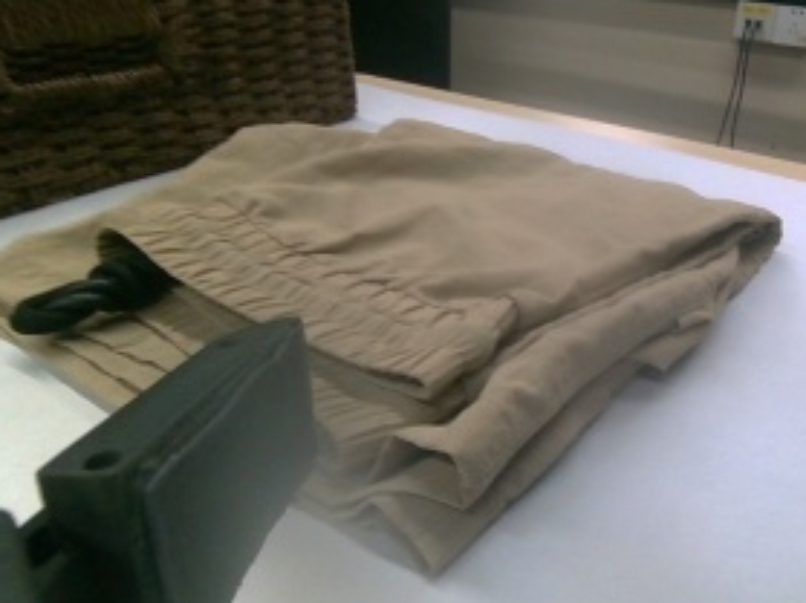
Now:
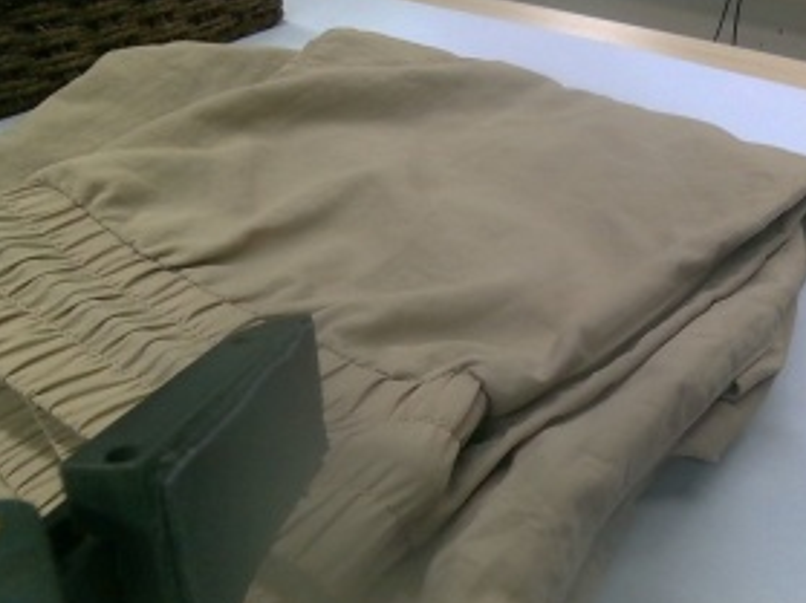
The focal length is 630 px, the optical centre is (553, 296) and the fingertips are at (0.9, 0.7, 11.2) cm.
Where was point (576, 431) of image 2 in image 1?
[569, 331]
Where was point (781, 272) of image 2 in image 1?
[716, 265]
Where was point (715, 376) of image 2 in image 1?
[660, 308]
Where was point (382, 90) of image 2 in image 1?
[440, 158]
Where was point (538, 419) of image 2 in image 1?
[547, 327]
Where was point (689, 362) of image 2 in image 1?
[642, 296]
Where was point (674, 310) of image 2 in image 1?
[639, 279]
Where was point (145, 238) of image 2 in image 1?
[285, 235]
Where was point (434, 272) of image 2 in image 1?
[478, 264]
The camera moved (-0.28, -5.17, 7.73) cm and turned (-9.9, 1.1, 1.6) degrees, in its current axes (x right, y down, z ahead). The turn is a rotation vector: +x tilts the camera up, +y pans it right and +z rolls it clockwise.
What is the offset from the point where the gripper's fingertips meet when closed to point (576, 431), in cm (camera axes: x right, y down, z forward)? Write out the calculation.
Same point in image 1: (569, 331)
Lens distortion: small
With the camera's turn undone = (569, 331) rotated by (9.9, -1.1, -1.6) degrees = (556, 221)
Parallax in y = 221 - 431 = -210 px
Pixels from centre = 221 - 296 = -75 px
Depth = (focal length * move down - pixels from centre * move ahead) / parallax = (630 * (-5.17) - (-75) * 7.73) / (-210) = (-3257.1 - (-579.75)) / (-210) = -2677.35 / (-210) = 12.7 cm
Right of the camera = (x - centre x) * depth / focal length = (576 - 553) * 12.7 / 630 = 0.5 cm
Down from the camera = (y - centre y) * depth / focal length = (431 - 296) * 12.7 / 630 = 2.7 cm
Offset = (right, down, depth) - fingertips = (0.5, 2.7, 12.7) - (0.9, 0.7, 11.2) = (-0.4, 2.0, 1.5) cm
Between the fingers? no
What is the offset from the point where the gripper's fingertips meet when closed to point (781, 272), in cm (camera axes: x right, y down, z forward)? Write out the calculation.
Same point in image 1: (716, 265)
Lens distortion: small
With the camera's turn undone = (716, 265) rotated by (9.9, -1.1, -1.6) degrees = (704, 150)
Parallax in y = 150 - 272 = -122 px
Pixels from centre = 150 - 296 = -146 px
Depth = (focal length * move down - pixels from centre * move ahead) / parallax = (630 * (-5.17) - (-146) * 7.73) / (-122) = (-3257.1 - (-1128.58)) / (-122) = -2128.52 / (-122) = 17.4 cm
Right of the camera = (x - centre x) * depth / focal length = (781 - 553) * 17.4 / 630 = 6.3 cm
Down from the camera = (y - centre y) * depth / focal length = (272 - 296) * 17.4 / 630 = -0.7 cm
Offset = (right, down, depth) - fingertips = (6.3, -0.7, 17.4) - (0.9, 0.7, 11.2) = (5.4, -1.4, 6.2) cm
Between the fingers? no
